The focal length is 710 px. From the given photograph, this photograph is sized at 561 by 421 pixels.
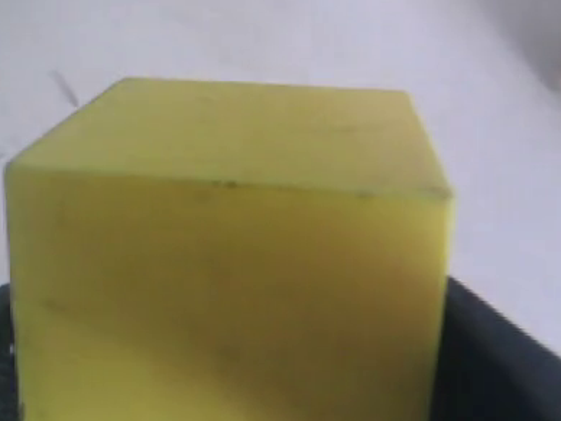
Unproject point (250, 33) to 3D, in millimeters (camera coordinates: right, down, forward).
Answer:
(-10, -62, 247)

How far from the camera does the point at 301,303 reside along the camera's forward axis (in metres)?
0.096

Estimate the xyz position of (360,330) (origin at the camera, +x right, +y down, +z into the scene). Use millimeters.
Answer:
(10, 16, 98)

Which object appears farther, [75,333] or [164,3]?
[164,3]

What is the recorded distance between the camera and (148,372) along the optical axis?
10.2 centimetres

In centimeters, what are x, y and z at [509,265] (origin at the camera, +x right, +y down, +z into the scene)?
(8.4, 1.9, 27.7)

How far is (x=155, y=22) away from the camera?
24.2cm

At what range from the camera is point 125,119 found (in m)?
0.118

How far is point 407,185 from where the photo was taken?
0.306 feet

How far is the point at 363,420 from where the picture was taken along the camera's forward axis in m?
0.103

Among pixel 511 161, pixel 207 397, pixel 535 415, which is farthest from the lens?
pixel 511 161

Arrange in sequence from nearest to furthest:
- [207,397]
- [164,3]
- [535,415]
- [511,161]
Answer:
[535,415], [207,397], [164,3], [511,161]

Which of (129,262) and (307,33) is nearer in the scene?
(129,262)

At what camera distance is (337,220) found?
0.301 ft

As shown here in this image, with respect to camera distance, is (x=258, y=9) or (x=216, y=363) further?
(x=258, y=9)

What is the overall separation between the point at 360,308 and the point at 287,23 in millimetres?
170

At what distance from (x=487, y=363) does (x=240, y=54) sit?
17.5 centimetres

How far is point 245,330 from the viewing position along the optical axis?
0.098 meters

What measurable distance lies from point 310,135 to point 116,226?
0.121 ft

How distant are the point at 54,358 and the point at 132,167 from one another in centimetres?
3.0

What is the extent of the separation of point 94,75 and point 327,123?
14.5 cm

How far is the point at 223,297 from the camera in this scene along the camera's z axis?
97mm
